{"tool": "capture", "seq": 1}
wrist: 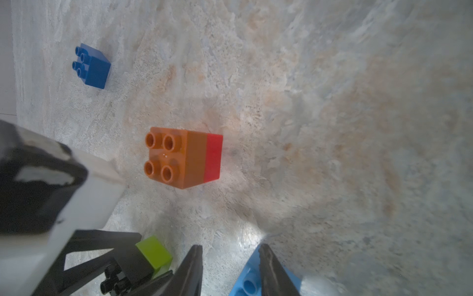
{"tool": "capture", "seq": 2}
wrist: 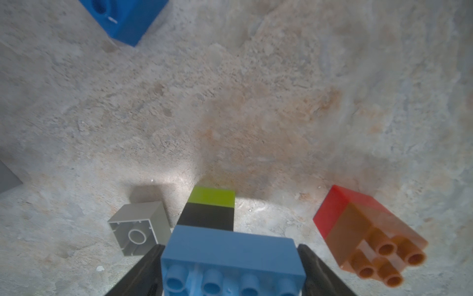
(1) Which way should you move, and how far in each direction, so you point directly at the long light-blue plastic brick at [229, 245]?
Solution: Left: 0 mm; up: 21 mm
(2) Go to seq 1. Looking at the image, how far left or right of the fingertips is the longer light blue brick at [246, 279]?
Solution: Right: 9 mm
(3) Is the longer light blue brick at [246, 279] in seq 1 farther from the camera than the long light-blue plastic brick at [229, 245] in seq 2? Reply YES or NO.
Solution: YES
